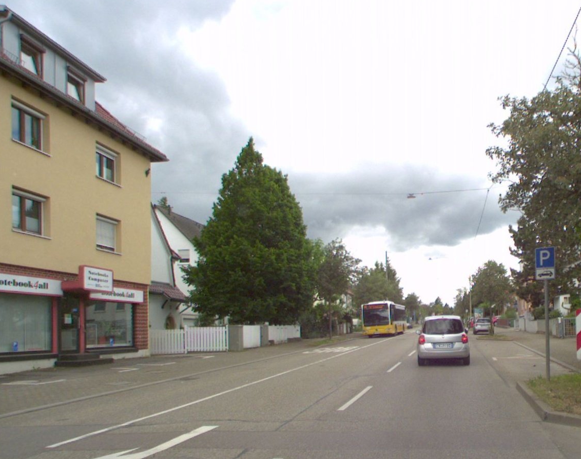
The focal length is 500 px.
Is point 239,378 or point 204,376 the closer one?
point 239,378

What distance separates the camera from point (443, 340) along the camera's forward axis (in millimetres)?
13862

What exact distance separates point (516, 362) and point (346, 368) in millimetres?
5306

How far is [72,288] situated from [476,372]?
14112mm

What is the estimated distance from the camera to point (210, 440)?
6485 millimetres

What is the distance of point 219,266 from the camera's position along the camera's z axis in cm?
2977

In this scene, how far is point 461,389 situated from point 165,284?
30409 millimetres

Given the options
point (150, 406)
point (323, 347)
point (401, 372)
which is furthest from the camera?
point (323, 347)

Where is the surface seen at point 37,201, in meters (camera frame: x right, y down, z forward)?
(-8.05, -0.70, 19.67)

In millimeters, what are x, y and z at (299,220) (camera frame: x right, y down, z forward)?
(909, -518, 34417)

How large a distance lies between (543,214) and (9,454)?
8466mm

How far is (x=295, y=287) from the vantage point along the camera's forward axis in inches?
1194

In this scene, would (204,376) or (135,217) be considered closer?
(204,376)

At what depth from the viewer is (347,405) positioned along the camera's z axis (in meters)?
8.43

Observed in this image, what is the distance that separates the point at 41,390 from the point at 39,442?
6194 mm

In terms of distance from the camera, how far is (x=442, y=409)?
736 centimetres

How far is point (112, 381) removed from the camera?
14859 mm

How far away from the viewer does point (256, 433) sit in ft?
22.1

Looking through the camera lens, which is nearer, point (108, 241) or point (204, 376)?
point (204, 376)

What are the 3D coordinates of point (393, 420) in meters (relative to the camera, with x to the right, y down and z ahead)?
(1.48, 2.72, 6.81)

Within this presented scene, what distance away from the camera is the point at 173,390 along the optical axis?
12.3 meters

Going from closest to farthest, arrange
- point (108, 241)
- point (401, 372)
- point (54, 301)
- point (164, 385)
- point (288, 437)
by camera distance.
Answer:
point (288, 437)
point (401, 372)
point (164, 385)
point (54, 301)
point (108, 241)

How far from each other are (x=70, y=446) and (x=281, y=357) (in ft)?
49.5
